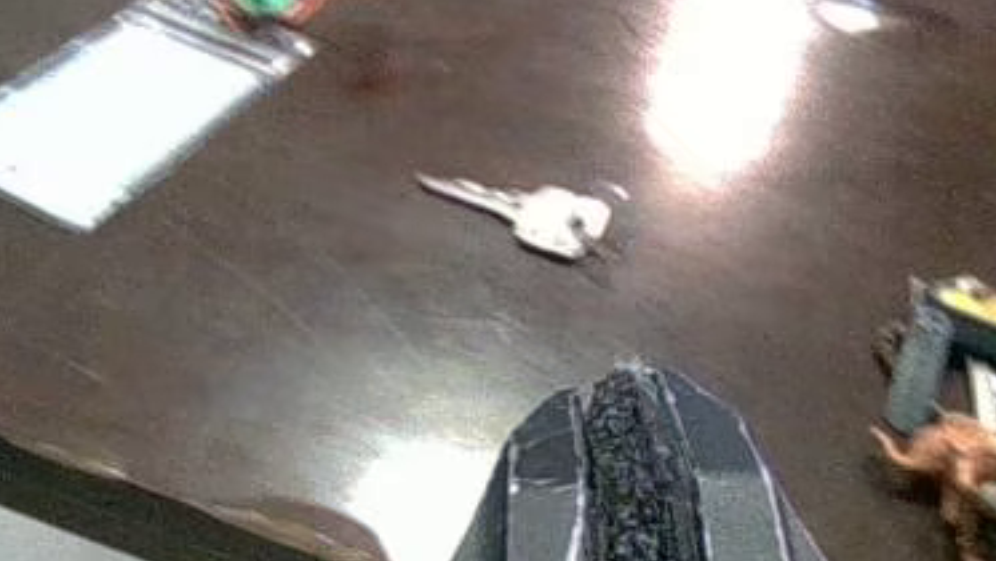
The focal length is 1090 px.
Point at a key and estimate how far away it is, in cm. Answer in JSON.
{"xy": [559, 223], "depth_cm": 30.4}
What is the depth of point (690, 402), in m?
0.097
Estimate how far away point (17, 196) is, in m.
0.298
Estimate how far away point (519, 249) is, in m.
0.297
